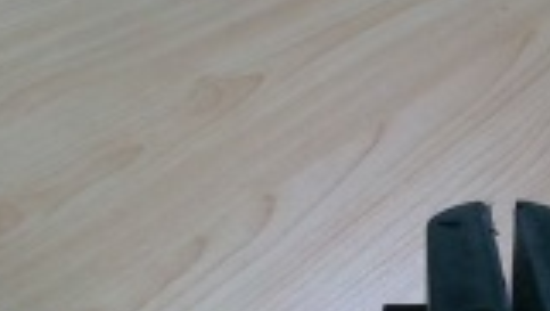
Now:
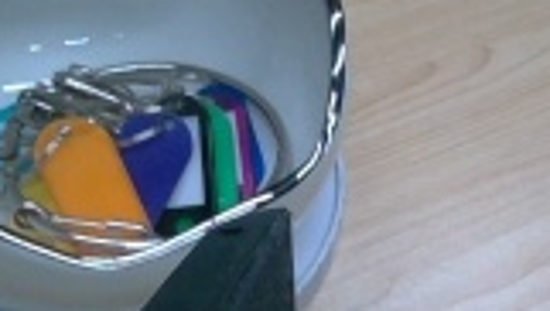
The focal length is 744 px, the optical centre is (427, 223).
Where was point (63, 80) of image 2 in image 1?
out of view
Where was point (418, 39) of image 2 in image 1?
[181, 207]
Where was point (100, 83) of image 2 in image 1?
out of view
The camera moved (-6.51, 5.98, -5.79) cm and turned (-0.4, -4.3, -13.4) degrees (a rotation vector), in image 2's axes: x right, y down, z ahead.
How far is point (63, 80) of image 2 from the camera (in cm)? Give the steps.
Same point in image 1: out of view, so can't triangulate
Estimated depth ~ 23.9 cm
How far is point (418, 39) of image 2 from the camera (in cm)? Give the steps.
Same point in image 1: (181, 207)
Lens distortion: small
With the camera's turn undone = (181, 207) rotated by (0.4, 4.3, 13.4) degrees = (252, 153)
Disparity in x = 252 - 418 = -166 px
Pixels from centre = 252 - 427 = -175 px
Depth = (focal length * move right - pixels from centre * move ahead) / disparity = (744 * (-6.51) - (-175) * (-5.79)) / (-166) = (-4843.44 - 1013.25) / (-166) = -5856.69 / (-166) = 35.3 cm
